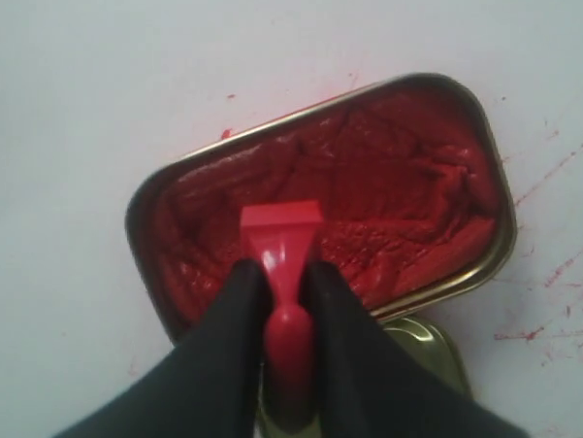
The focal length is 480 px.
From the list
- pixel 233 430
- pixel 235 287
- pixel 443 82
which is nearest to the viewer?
pixel 233 430

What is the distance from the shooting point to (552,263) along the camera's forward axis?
0.629 feet

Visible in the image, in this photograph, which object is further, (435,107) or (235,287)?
(435,107)

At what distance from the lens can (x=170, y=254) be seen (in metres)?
0.178

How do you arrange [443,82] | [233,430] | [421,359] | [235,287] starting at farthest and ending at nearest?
[421,359] > [443,82] > [235,287] > [233,430]

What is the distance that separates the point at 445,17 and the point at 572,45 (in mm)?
48

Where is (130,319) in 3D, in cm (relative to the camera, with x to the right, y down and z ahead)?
(-6.4, 3.9, 19.2)

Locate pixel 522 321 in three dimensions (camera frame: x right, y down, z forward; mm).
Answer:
(92, 41, 196)

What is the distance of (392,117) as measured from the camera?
0.169 metres

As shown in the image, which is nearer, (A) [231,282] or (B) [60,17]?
(A) [231,282]

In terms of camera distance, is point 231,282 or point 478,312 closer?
point 231,282

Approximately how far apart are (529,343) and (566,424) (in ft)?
0.129

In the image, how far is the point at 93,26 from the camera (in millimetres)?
173

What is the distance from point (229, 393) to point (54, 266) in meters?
0.145

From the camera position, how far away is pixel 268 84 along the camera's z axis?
0.581 feet

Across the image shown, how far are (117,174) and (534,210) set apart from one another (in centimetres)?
16.1

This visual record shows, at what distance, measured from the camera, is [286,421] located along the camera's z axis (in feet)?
0.351

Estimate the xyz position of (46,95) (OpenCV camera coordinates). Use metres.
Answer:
(-0.092, -0.046, 0.177)

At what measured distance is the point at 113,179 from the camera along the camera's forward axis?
182 millimetres

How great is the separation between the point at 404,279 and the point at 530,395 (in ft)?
0.252

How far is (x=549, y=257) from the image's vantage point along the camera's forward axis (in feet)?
0.628

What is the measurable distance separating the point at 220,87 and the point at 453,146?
0.287ft

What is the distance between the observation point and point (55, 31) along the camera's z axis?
0.173m
